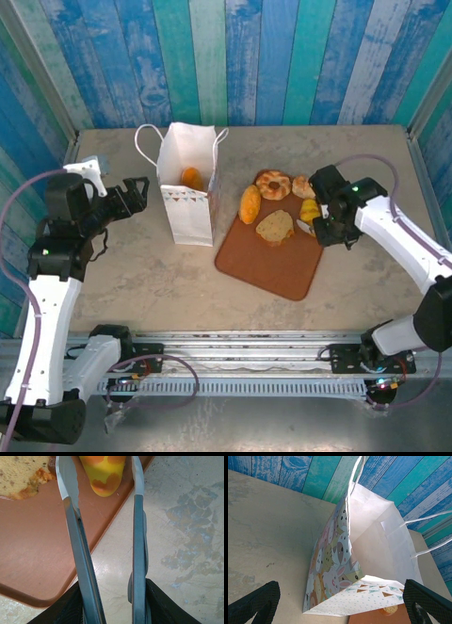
(1) the move, not forward, that aims the claw at the toast slice located at (x=21, y=471)? No need to be exact.
Solution: Left: 11 centimetres, up: 7 centimetres.
(2) Work out how far the brown tray located at (x=34, y=543) is from the camera's viewpoint. No need to be exact.
Solution: 20 centimetres.
(3) To point the jaws dead-on at the yellow-orange roll located at (x=102, y=471), how much should they move horizontally and vertically in the tool frame? No need to be exact.
Solution: Left: 1 centimetre, up: 7 centimetres.
(4) How much farther forward along the tool axis is the yellow-orange roll located at (x=102, y=471) than the fingertips? No need to be exact.
Solution: 10 centimetres.
(5) Relative to where the hand is now, is the brown tray located at (x=34, y=543) left or right?
Solution: Left.
(6) What's the along-axis gap between the gripper tips and the toast slice located at (x=21, y=471)? No need to be exact.
Solution: 10 centimetres.
